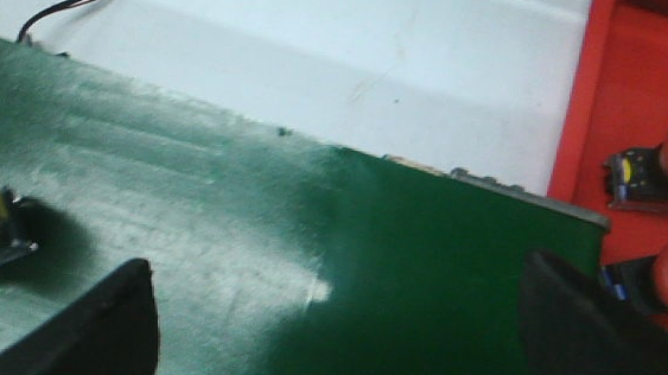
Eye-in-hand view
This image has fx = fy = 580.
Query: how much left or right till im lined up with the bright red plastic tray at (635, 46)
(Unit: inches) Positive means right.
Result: +7.4
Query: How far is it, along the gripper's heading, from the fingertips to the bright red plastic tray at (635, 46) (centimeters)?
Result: 27.6
